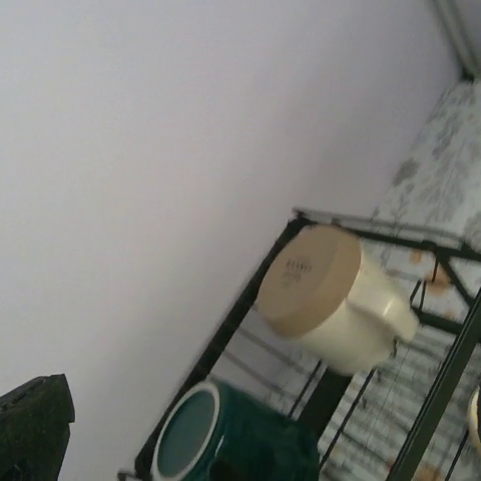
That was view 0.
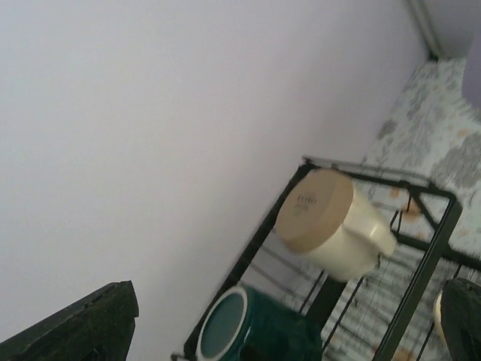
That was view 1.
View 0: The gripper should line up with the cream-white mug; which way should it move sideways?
Right.
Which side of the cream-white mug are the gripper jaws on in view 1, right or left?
Left.
